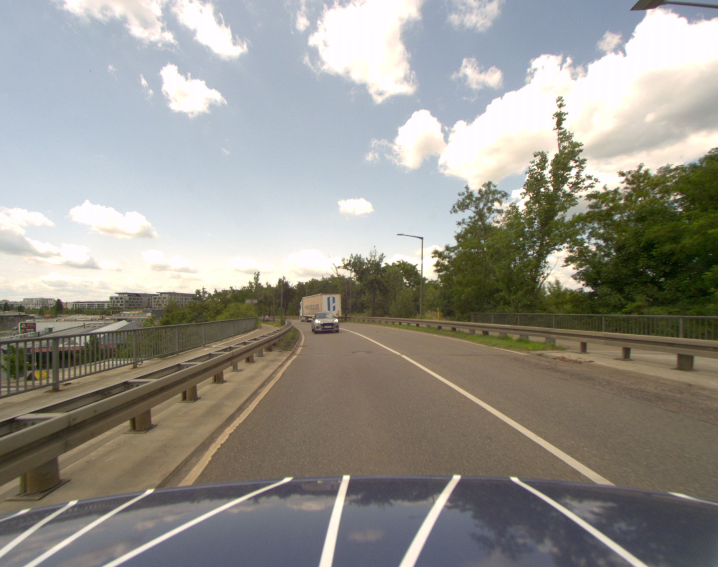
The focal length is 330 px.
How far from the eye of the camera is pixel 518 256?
16093 millimetres

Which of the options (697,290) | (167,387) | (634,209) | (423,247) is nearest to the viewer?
(167,387)

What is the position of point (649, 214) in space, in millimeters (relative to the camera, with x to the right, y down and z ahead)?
(12452, -2893, 14867)

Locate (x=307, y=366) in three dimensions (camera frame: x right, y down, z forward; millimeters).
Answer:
(-1621, 2597, 9949)

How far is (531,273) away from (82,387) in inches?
668

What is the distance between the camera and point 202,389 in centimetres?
490

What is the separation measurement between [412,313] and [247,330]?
84.8ft

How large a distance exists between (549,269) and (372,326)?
16.5 meters

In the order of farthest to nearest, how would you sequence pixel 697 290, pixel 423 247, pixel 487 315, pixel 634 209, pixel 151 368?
1. pixel 423 247
2. pixel 487 315
3. pixel 634 209
4. pixel 697 290
5. pixel 151 368

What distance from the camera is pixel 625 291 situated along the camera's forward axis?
664 inches

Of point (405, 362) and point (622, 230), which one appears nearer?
point (405, 362)

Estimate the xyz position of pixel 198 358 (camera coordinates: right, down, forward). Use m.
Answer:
(-5.41, 2.52, 10.63)

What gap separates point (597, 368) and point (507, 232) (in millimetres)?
10467

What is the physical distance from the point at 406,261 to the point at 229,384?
63.9m

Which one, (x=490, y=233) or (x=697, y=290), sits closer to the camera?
(x=697, y=290)

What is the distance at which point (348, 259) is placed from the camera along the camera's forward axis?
4076 centimetres

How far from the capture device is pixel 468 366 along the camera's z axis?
889cm

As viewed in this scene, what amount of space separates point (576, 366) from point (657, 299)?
31.3 ft

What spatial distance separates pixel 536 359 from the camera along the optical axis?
31.7 feet

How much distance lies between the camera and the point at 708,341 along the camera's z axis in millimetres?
9046

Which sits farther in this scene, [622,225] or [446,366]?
[622,225]

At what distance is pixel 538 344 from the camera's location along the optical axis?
445 inches

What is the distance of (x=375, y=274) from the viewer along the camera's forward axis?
114 ft
